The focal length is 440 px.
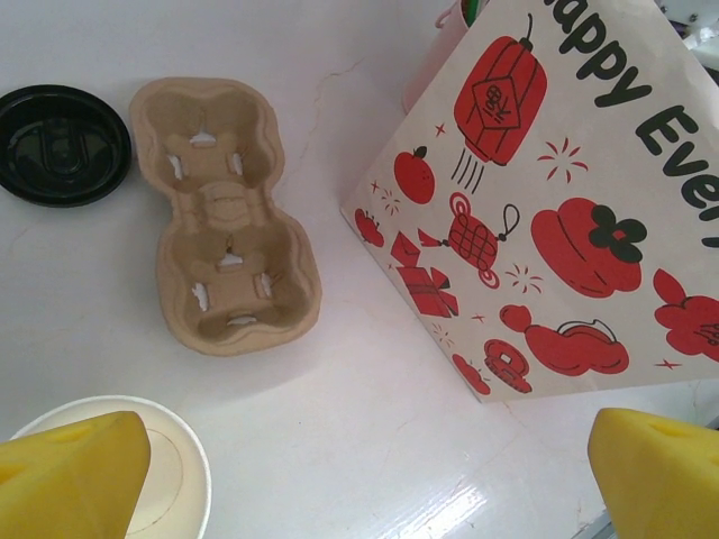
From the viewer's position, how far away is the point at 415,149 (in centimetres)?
28.5

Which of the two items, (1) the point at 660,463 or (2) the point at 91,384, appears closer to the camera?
(1) the point at 660,463

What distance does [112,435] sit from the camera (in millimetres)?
83

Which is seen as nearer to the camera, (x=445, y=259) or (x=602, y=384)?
(x=602, y=384)

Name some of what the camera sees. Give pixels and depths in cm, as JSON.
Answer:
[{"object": "bag", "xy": [562, 191], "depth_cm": 21.9}]

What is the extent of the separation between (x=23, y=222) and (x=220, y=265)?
0.440 feet

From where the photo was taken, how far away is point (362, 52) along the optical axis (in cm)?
46.4

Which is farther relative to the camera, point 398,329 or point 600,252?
point 398,329

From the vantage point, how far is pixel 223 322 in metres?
0.322

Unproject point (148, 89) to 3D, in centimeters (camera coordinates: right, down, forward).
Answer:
(-15.3, -13.0, 31.7)

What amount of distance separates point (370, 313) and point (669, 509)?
0.300m

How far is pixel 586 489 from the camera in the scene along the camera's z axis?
1.260 ft

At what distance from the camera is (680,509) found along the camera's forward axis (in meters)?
0.069

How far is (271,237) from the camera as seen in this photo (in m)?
0.330

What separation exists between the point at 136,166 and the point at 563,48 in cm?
30.3

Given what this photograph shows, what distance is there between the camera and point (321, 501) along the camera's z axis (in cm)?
30.8

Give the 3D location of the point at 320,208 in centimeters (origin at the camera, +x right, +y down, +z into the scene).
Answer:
(-3.4, -5.3, 38.6)

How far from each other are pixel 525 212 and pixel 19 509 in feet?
0.778
